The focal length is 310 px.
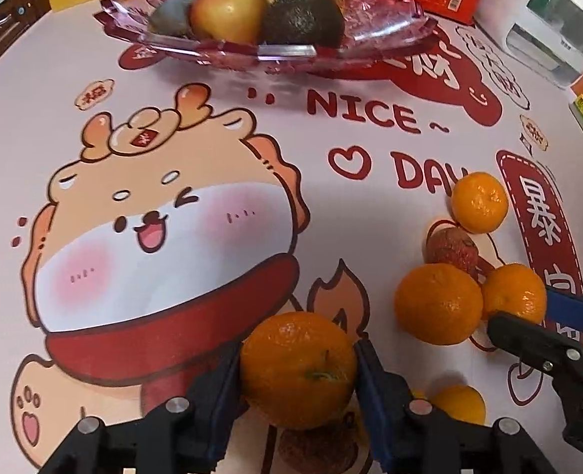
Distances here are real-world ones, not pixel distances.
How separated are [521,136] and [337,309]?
306mm

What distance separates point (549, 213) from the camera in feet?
0.72

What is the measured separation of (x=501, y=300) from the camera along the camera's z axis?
12.5 cm

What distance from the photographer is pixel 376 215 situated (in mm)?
180

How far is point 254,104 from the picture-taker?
0.21 metres

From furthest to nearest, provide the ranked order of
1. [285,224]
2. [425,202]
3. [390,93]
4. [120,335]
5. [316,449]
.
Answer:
[390,93]
[425,202]
[285,224]
[120,335]
[316,449]

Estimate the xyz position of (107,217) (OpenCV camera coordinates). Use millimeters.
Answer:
(-107, -14, 156)

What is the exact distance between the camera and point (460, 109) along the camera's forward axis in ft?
0.83

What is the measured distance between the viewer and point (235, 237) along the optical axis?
6.35 inches

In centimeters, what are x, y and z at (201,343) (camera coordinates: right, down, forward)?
(-4.3, 5.0, 13.6)

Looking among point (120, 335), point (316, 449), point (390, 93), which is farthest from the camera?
point (390, 93)

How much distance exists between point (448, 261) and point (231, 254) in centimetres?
11.8

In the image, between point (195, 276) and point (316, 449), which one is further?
point (195, 276)

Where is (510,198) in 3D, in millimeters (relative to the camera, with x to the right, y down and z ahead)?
(186, -39, 213)

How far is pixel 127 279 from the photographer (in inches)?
5.64

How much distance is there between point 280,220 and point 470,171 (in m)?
0.17

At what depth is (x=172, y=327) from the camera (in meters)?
0.14

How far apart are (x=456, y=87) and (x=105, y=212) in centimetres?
34.6

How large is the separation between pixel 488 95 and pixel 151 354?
0.41 m

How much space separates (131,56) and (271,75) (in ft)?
0.46

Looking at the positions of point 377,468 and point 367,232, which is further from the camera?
point 367,232

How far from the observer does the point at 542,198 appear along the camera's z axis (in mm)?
226

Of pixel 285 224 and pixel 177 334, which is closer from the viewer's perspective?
pixel 177 334
